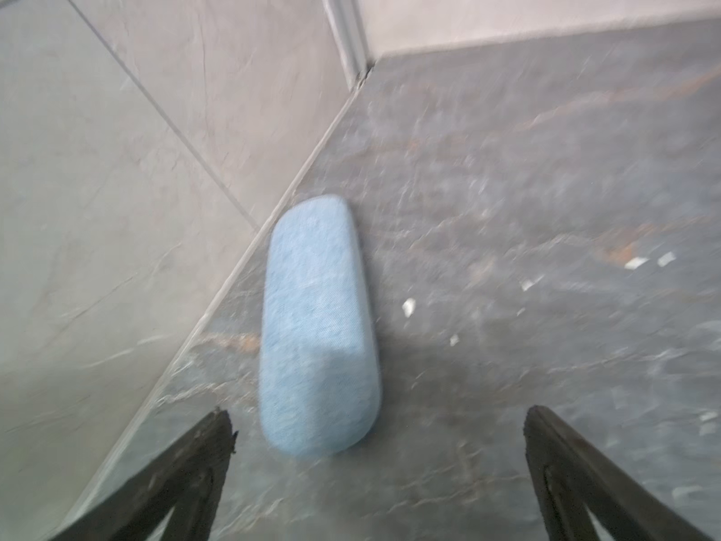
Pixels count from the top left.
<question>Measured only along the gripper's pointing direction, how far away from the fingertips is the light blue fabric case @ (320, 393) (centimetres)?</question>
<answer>~4.2 centimetres</answer>
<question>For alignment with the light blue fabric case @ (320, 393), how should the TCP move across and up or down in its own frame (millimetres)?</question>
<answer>Left: 28 millimetres, then down: 34 millimetres</answer>
